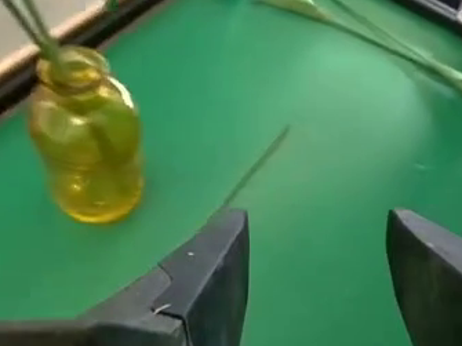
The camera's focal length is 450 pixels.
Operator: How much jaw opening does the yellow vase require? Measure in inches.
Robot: Approximately 2.3 inches
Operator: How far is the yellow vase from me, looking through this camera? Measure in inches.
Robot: Approximately 9.8 inches
